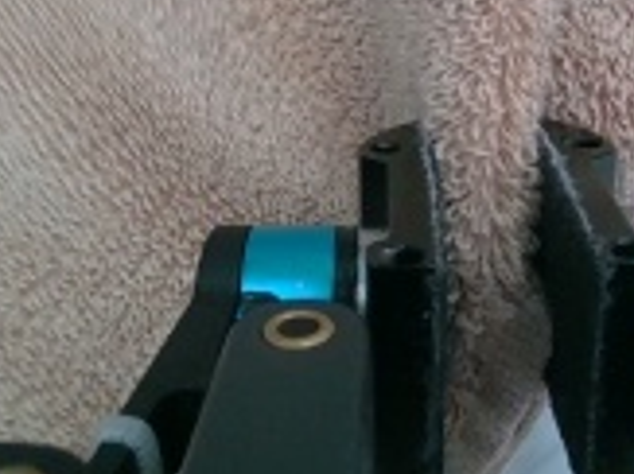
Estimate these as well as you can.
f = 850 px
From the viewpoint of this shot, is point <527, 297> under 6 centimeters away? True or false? False
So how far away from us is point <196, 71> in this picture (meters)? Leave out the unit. 0.137
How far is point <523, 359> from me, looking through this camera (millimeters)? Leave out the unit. 93
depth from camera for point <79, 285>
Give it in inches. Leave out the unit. 4.9
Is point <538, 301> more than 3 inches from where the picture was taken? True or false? True
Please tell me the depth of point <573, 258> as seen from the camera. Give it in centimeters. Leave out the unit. 8.3
